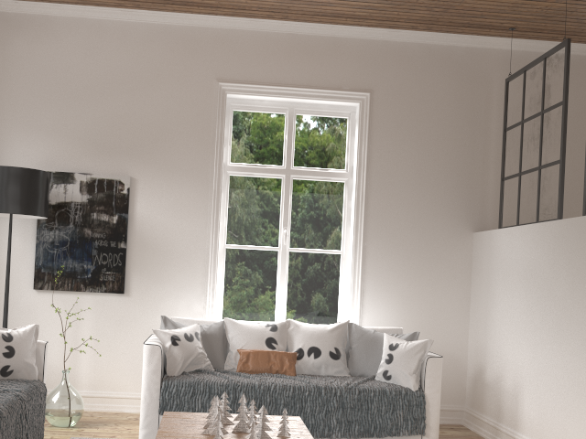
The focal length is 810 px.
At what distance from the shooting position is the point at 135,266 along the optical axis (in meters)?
6.24

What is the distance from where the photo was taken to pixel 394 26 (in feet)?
21.1

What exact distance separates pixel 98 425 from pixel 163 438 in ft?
6.34

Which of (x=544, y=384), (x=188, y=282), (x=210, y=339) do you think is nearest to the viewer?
(x=544, y=384)

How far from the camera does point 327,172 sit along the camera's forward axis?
6.61 m

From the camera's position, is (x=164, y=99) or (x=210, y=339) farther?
(x=164, y=99)

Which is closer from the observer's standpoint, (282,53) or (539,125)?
(539,125)

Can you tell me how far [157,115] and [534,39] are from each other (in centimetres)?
304

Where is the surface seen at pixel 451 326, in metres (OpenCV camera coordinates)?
(1.26, 0.86, 6.46)

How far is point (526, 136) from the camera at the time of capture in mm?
5900

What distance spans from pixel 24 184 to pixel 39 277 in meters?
0.93

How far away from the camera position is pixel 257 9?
20.2ft

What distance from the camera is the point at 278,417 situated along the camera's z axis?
4561mm

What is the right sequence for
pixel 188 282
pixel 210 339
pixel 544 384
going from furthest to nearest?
pixel 188 282 > pixel 210 339 > pixel 544 384

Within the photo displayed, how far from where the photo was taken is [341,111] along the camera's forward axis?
6.66 meters

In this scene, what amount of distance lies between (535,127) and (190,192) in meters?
2.58

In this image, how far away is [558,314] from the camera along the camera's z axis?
16.0 ft

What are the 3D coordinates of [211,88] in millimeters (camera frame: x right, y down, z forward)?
(-640, -1022, 6387)

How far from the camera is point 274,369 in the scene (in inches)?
214

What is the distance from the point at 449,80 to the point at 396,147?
27.5 inches

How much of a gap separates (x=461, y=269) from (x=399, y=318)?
634 millimetres

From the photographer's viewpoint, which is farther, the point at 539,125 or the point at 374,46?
the point at 374,46

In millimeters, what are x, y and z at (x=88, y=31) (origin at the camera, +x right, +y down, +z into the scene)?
(-1579, -1447, 6319)
